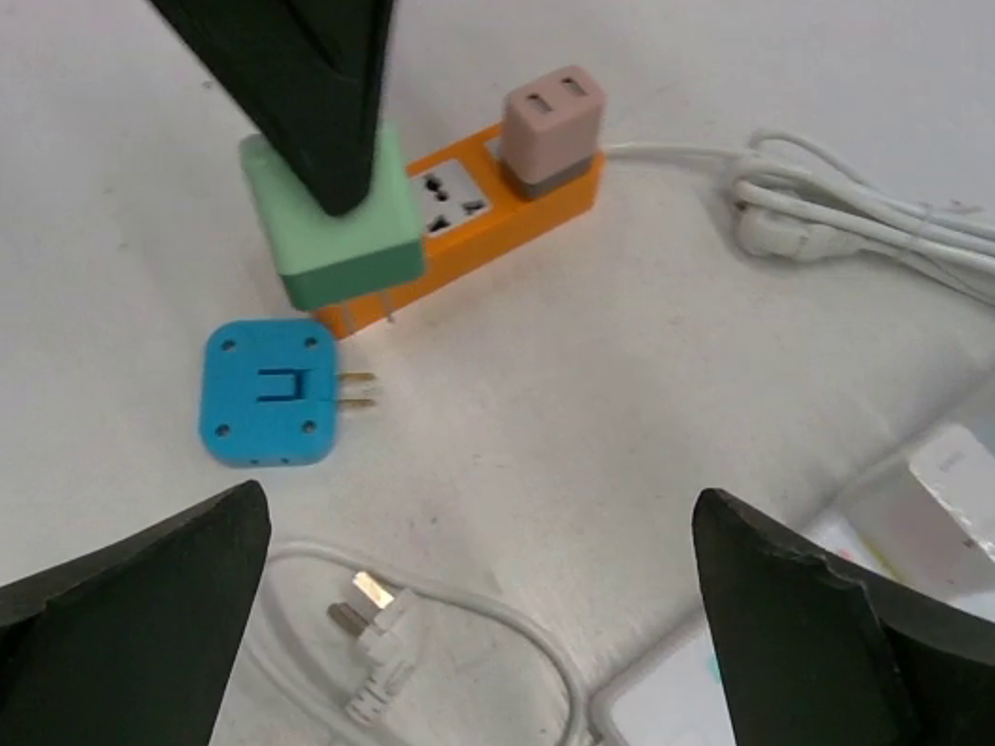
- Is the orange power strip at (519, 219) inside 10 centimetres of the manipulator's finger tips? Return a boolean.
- False
